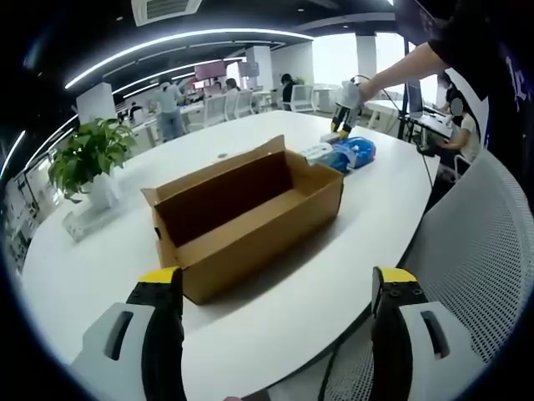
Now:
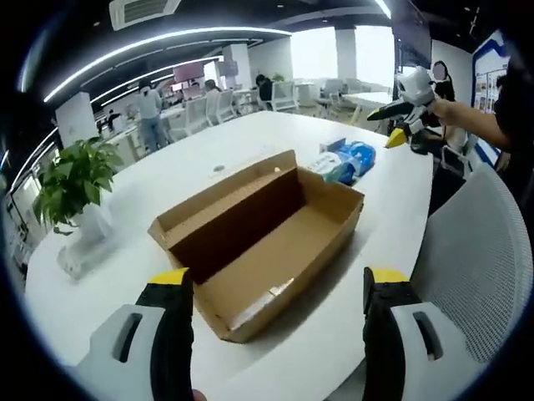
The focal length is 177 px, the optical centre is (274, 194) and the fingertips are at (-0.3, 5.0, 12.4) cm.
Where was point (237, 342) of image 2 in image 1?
[194, 302]
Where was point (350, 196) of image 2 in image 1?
[328, 175]
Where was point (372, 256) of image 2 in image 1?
[355, 238]
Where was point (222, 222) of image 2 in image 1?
[210, 192]
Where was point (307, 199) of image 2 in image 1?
[294, 182]
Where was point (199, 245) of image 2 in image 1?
[187, 211]
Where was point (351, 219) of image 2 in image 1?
[326, 193]
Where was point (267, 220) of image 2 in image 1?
[251, 196]
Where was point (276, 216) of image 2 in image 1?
[262, 195]
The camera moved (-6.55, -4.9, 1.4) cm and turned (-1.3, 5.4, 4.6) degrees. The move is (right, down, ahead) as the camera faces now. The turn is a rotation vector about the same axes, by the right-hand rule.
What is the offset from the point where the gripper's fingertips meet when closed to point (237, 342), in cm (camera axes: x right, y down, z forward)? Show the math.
Match in image 1: (194, 302)
Lens distortion: too large to triangulate
Depth by eye ≈ 16.2 cm
Right of the camera ≈ -4.7 cm
Down from the camera ≈ 18.7 cm
Offset = (right, down, depth) − fingertips = (-4.7, 18.7, 16.2) − (-0.3, 5.0, 12.4) = (-4.4, 13.7, 3.8) cm
Would the fingertips close on that exact spot? no
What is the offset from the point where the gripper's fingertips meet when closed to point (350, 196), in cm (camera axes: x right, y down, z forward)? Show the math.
Match in image 1: (328, 175)
Lens distortion: small
With the camera's turn undone = (328, 175) rotated by (1.3, -5.4, -4.6) degrees = (309, 168)
Shift in x = 309 − 350 = -41 px
Pixels from centre = 309 − 274 = 35 px
Depth = (focal length × move right − pixels from centre × move ahead) / shift = (177 × (-6.55) − 35 × 1.4) / (-41) = (-1159.35 − 49) / (-41) = -1208.35 / (-41) = 29.5 cm
Right of the camera ≈ 13.4 cm
Down from the camera ≈ 0.4 cm
Offset = (right, down, depth) − fingertips = (13.4, 0.4, 29.5) − (-0.3, 5.0, 12.4) = (13.7, -4.6, 17.1) cm
Would the fingertips close on that exact spot? no
